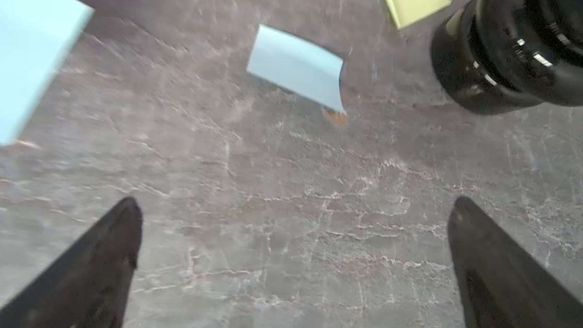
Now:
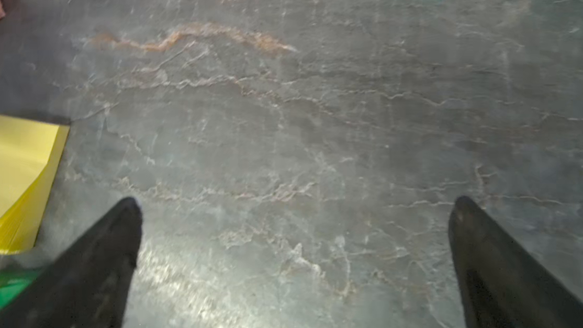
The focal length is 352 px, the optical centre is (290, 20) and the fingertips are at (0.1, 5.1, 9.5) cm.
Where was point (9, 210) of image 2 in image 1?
out of view
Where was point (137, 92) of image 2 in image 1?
out of view
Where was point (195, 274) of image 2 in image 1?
out of view
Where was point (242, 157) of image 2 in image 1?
out of view
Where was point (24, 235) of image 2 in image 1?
out of view
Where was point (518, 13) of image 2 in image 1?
[243, 110]
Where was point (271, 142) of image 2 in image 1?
out of view
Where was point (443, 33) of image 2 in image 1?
[182, 127]
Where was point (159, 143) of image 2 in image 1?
out of view
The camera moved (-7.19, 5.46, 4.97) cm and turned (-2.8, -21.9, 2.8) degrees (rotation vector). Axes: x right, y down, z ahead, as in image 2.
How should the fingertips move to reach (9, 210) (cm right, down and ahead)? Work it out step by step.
Match in image 1: out of view, so can't triangulate
Depth ≈ 22.4 cm
Right of the camera ≈ -18.0 cm
Down from the camera ≈ 11.3 cm
Offset = (right, down, depth) - fingertips = (-18.0, 11.3, 22.4) - (0.1, 5.1, 9.5) = (-18.1, 6.2, 12.9) cm
Between the fingers? no
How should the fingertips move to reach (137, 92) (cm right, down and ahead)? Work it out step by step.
Match in image 1: out of view, so can't triangulate
Depth ≈ 26.2 cm
Right of the camera ≈ -11.4 cm
Down from the camera ≈ 5.0 cm
Offset = (right, down, depth) - fingertips = (-11.4, 5.0, 26.2) - (0.1, 5.1, 9.5) = (-11.5, -0.1, 16.7) cm
Between the fingers? no
